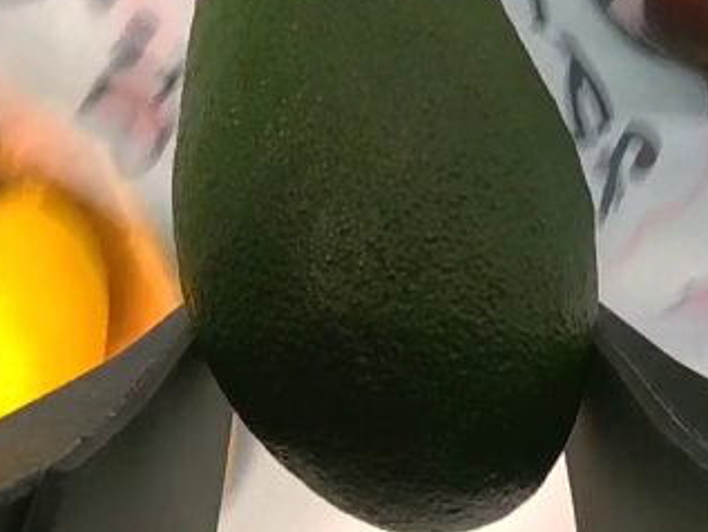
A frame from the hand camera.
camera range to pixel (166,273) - 30.8cm
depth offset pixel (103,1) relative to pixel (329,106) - 21.3cm
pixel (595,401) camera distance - 11.7cm
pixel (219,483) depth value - 13.5cm
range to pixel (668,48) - 28.7cm
